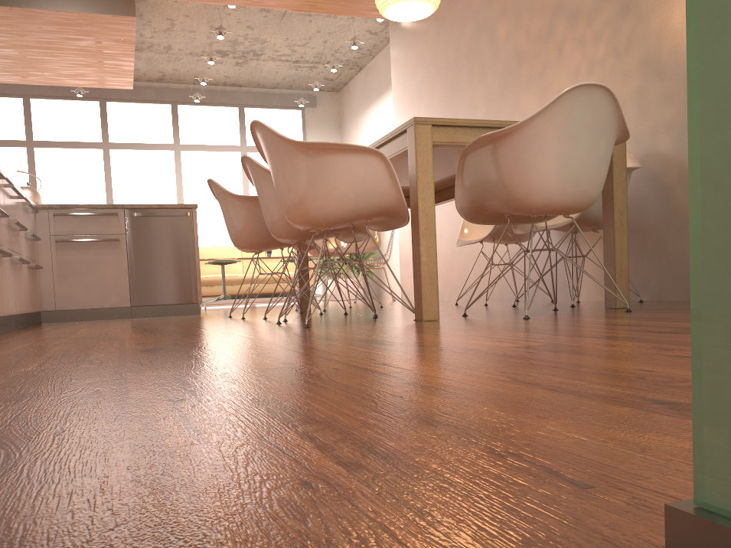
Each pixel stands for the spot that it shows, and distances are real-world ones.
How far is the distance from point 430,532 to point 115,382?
2.98 feet

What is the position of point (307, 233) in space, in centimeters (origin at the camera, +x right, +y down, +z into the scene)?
(-30, -20, 348)

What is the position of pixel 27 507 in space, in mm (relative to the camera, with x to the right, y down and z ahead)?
(-233, 161, 451)

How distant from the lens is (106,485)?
498 mm

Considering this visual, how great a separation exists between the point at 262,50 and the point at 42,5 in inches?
149

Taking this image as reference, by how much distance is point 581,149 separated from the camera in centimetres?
264

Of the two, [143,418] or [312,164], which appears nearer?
[143,418]

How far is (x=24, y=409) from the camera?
888 mm

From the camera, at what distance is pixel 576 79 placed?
4507 mm

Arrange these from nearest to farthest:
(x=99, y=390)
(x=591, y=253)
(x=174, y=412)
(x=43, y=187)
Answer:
1. (x=174, y=412)
2. (x=99, y=390)
3. (x=591, y=253)
4. (x=43, y=187)

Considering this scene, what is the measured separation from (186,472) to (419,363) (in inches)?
28.9

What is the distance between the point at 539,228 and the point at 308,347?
2331 millimetres

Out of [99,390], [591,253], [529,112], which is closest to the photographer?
[99,390]

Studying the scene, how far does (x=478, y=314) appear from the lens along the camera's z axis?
3.16 metres

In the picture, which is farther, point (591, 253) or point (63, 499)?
point (591, 253)

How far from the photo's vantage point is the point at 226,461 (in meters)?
0.56

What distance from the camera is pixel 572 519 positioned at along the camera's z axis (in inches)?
15.1

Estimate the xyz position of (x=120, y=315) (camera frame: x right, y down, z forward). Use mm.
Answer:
(-1935, 330, 5309)

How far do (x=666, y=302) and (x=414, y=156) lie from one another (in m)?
1.65

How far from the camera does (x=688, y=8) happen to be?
12.8 inches

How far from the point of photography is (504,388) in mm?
887

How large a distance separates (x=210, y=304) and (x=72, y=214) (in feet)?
17.9

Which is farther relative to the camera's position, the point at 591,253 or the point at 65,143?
the point at 65,143
